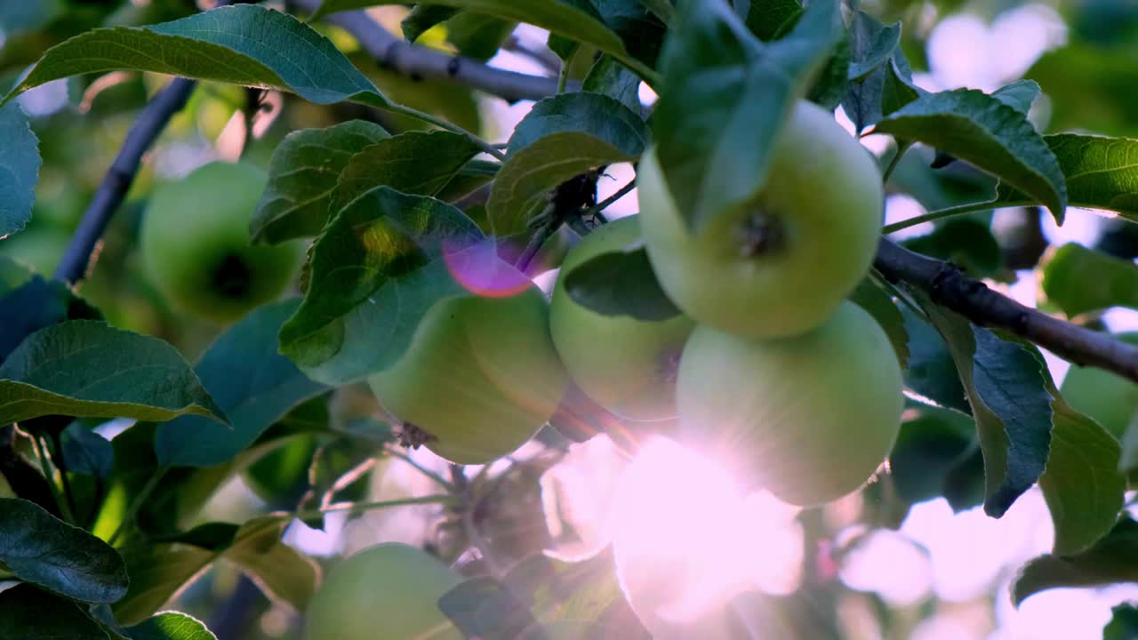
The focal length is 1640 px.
Between the green leaf at pixel (1000, 405) and the green apple at pixel (772, 234), which is further from where the shot was taken?
the green leaf
From where this photo was taken, how far away is the spot at (365, 167)? (in cm)
roughly 54.8 centimeters
Give me the depth of the spot at (813, 479). (in cm)
roughly 46.7 centimeters
i need the depth for the spot at (869, 404)
(in cm)
roughly 45.6 centimeters
I'd like the distance from the camera to the spot at (330, 252). (in cm)
roughly 48.1 centimeters
Using depth, how far is the green apple at pixel (772, 234) from the green leaf at pixel (1000, 405)? (in cm)
roughly 13.1 centimeters
What is the Euclidean distance between the spot at (365, 167) and the spot at (330, 252)? (in cm)
roughly 7.4 centimeters
I want to know how far the spot at (813, 479) is from the spot at (869, 404). (in cm)
roughly 2.8 centimeters
